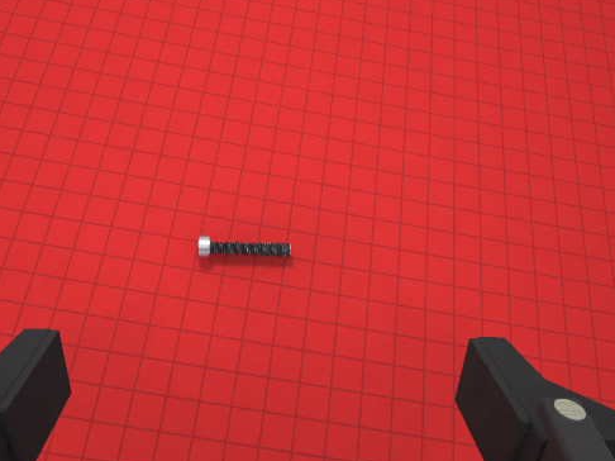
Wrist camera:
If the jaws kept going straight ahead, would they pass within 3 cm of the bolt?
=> Yes
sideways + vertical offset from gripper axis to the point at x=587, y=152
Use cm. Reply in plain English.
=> 15.2 cm right and 1.1 cm up, then it's aligned.
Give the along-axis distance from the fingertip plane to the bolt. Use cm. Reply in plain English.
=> Around 8.0 cm forward.
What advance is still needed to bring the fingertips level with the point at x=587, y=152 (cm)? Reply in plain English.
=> Roughly 13.6 cm.
